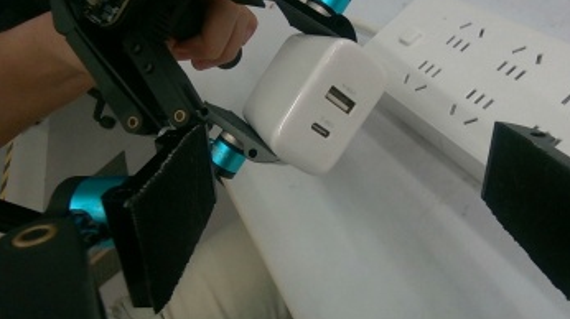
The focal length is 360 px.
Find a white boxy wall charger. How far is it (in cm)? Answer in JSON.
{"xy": [320, 87], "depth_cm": 12.5}
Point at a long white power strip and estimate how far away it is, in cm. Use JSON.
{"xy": [480, 71], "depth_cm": 21.5}
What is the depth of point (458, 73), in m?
0.222
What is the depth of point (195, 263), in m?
0.443
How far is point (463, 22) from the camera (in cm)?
23.9
